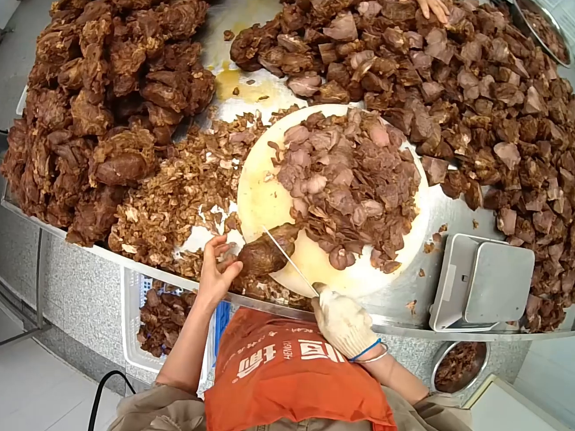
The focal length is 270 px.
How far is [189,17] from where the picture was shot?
0.54 meters

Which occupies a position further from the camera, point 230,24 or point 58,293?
point 58,293

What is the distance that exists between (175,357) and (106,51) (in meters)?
0.58

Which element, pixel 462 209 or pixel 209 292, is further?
pixel 462 209

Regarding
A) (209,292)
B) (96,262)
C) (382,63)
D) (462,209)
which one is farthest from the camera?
(96,262)

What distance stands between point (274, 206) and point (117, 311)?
59.40 inches

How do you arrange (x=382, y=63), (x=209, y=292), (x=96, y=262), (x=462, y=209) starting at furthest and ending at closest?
(x=96, y=262) → (x=462, y=209) → (x=382, y=63) → (x=209, y=292)

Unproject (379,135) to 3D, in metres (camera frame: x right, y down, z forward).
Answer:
(0.194, -0.164, 0.533)

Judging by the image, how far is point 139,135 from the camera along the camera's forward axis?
50.4cm

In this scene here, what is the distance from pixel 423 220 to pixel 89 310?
78.31 inches

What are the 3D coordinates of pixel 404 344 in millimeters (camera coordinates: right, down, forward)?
(720, 777, 1413)

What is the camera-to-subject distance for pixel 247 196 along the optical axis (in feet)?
1.91

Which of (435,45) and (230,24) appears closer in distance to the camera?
(435,45)

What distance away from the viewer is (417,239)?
0.58 m

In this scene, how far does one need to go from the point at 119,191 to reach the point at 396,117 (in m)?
0.67

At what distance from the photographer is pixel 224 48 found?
62.0 cm

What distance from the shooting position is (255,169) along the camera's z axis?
1.909 feet

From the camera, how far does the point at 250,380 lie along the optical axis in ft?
0.93

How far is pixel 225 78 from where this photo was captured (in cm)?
61.7

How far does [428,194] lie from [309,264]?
1.076 feet

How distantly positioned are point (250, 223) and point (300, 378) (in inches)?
14.29

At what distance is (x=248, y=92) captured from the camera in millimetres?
618

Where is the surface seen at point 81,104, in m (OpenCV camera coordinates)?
(-0.450, -0.243, 0.436)
